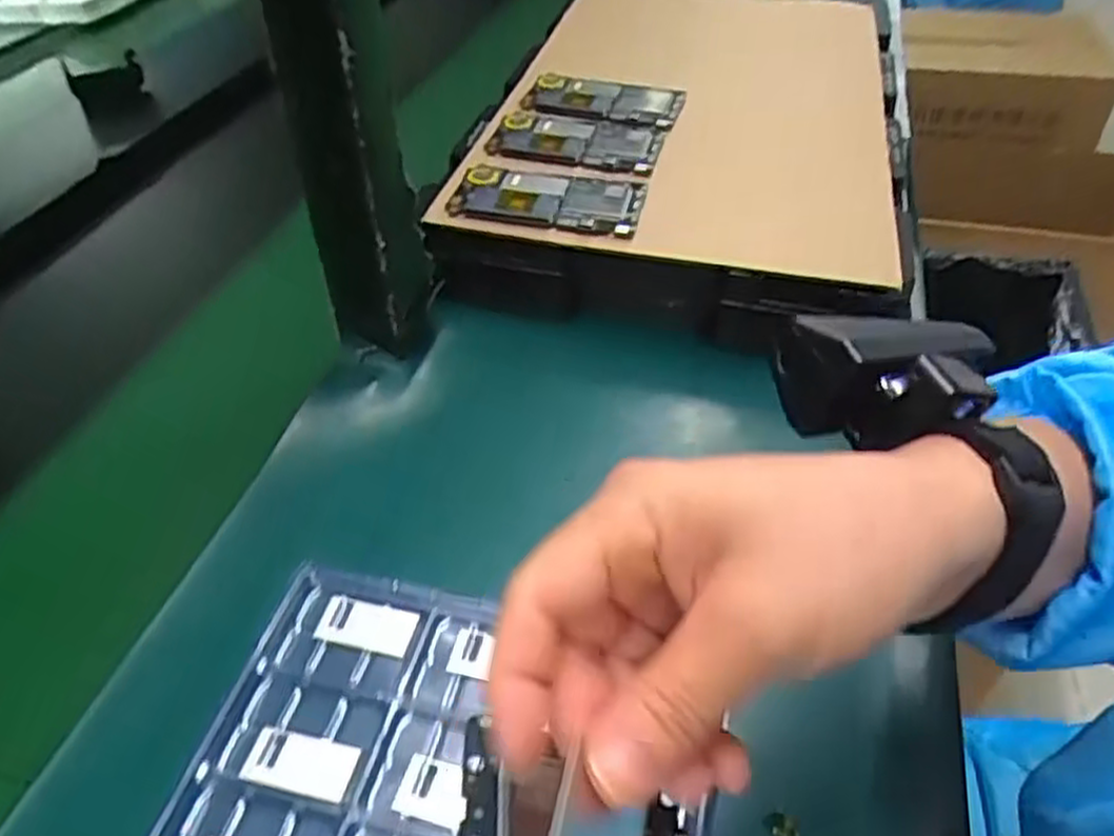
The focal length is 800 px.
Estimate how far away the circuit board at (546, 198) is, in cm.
53.0
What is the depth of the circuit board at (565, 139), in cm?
59.4
